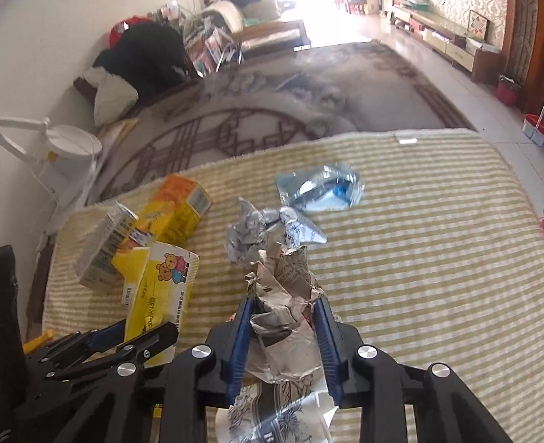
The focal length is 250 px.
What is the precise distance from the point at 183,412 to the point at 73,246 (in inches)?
17.96

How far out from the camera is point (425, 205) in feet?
0.706

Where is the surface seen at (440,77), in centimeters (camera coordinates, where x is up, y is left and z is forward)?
(134.1, -146.5, 157.1)

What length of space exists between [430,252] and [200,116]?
427 millimetres

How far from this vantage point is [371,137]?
0.281 meters

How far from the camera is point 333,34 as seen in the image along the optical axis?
242.2cm

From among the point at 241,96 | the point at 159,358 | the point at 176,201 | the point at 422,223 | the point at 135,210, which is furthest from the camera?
the point at 241,96

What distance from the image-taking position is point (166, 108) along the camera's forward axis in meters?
0.510

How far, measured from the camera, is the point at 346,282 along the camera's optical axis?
200mm

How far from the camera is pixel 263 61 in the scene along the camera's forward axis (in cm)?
51.3

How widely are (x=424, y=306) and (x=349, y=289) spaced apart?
2.64 inches

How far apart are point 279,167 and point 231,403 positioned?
0.262m

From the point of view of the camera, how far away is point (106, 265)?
0.256m

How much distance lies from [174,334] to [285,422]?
4.11 inches

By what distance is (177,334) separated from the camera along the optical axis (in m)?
0.164

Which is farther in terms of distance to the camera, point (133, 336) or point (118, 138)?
point (118, 138)

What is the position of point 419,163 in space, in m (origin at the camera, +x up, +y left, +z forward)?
(0.069, -0.165, 0.243)

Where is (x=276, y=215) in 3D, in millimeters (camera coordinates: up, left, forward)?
(4, -3, 184)

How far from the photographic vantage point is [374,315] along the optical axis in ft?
0.585

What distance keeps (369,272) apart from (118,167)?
491 mm

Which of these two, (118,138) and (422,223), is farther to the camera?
(118,138)

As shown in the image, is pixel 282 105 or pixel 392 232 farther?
pixel 282 105

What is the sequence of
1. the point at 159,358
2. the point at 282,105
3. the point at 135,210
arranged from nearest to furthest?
the point at 159,358
the point at 135,210
the point at 282,105
